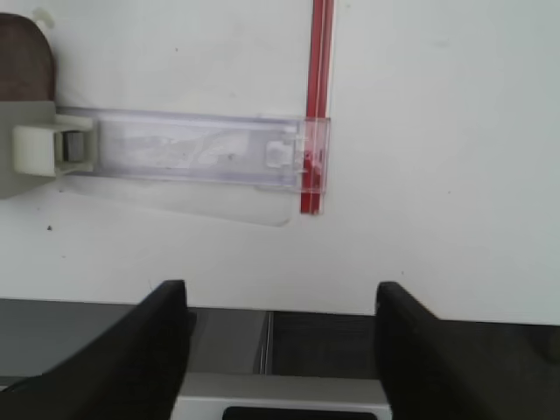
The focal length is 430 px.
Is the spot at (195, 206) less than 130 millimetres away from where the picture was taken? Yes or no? no
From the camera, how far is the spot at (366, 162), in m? roughly 0.224 metres
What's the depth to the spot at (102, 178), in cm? roughly 22.3 centimetres
